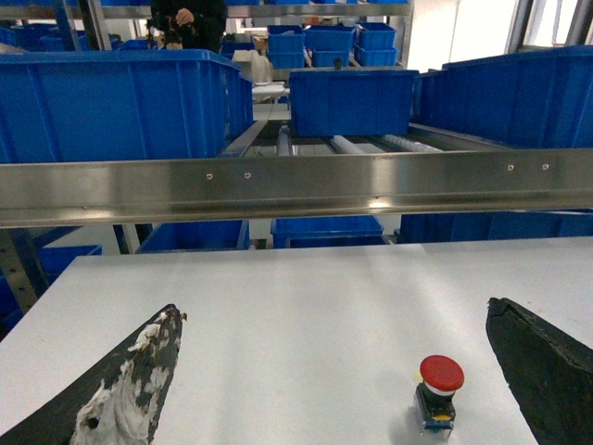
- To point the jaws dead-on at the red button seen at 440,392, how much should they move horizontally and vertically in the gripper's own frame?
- 11.0 cm right; 21.8 cm down
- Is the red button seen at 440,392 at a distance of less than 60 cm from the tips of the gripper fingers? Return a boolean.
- True
